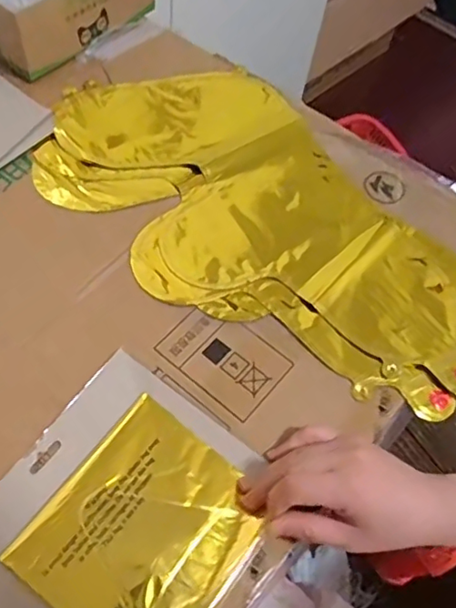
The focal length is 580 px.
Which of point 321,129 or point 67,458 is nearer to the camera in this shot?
point 67,458

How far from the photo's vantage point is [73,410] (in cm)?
40.3

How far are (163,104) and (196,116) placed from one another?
37mm

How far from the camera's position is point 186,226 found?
505 millimetres

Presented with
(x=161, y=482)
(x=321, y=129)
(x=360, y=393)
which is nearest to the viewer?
(x=161, y=482)

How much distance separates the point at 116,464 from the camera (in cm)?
38.5

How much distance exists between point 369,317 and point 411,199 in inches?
5.60

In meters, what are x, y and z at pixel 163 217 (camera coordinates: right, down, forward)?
(-0.058, -0.074, 0.508)

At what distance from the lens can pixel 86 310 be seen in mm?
452

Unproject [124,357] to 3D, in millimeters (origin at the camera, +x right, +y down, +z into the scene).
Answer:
(-79, 41, 430)

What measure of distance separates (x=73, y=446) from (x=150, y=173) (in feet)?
0.874

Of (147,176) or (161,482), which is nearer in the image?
(161,482)

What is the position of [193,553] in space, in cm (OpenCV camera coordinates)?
(-2.3, 16.5, 36.7)

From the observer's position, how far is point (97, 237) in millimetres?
492

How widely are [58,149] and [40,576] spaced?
37.6 centimetres

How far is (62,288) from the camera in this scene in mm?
460

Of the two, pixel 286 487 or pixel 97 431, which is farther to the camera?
pixel 97 431

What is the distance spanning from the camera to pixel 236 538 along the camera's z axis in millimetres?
379

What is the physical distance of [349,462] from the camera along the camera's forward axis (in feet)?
1.184

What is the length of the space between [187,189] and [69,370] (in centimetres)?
20.2

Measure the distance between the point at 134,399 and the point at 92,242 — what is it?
148mm

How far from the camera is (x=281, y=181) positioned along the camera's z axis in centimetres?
54.6

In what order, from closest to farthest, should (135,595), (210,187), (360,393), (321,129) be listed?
(135,595) → (360,393) → (210,187) → (321,129)
